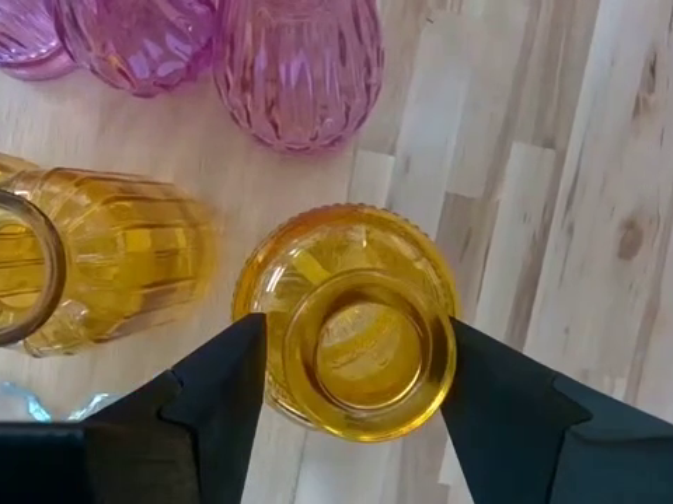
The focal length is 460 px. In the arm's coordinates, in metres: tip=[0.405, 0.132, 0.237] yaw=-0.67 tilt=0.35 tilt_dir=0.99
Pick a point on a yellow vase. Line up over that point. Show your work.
Yellow vase: at (351, 329)
Where the gripper would land: (354, 334)
Offset right in the image ≈ -0.001 m
Offset up in the image ≈ 0.003 m
Image right, in the arm's axes = (cos(yaw), sin(yaw)) = (cos(-0.67), sin(-0.67)) = (0.784, -0.621)
Image up, in the arm's axes = (-sin(yaw), cos(yaw)) = (0.621, 0.784)
Move = offset right × image right + offset up × image up = -0.001 × (0.784, -0.621) + 0.003 × (0.621, 0.784) = (0.001, 0.003) m
New position = tip + move = (0.405, 0.132) + (0.001, 0.003) = (0.406, 0.135) m
Length of the move = √(0.001² + 0.003²) = 0.003 m
Lined up before the move (within 0.02 m)? 0.003 < 0.02, so yes
